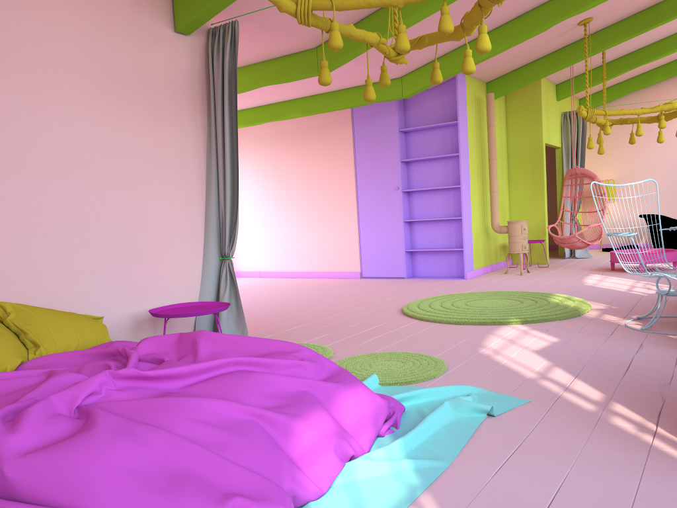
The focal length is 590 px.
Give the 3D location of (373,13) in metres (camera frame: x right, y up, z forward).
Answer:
(0.37, 2.55, 6.05)

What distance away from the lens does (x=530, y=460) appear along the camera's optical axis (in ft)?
8.06

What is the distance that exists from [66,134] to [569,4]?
19.0 feet

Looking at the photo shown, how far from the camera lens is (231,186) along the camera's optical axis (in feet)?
16.6

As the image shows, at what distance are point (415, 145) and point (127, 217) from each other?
578cm

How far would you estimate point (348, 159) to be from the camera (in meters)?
9.70

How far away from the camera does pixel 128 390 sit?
7.87 ft

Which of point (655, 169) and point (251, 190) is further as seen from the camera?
point (655, 169)

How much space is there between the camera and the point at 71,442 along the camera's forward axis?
6.16 ft

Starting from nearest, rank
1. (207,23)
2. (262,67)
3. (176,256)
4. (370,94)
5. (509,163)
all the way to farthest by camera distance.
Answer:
(370,94) → (176,256) → (207,23) → (262,67) → (509,163)

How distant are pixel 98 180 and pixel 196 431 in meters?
2.75

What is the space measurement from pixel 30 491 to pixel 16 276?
2389mm

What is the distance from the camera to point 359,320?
5.93 meters

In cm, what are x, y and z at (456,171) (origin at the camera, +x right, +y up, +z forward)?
(180, 136, 893)

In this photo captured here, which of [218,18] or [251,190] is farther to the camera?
[251,190]

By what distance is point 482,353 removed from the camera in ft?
14.1

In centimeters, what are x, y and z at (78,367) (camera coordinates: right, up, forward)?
(-127, -52, 286)

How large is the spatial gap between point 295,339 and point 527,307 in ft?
7.66

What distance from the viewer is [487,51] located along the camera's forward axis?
146 inches

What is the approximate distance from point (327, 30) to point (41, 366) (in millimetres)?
2820

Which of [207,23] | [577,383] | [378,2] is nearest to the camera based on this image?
[577,383]

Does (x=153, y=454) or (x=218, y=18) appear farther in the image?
(x=218, y=18)

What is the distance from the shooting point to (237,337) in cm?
305
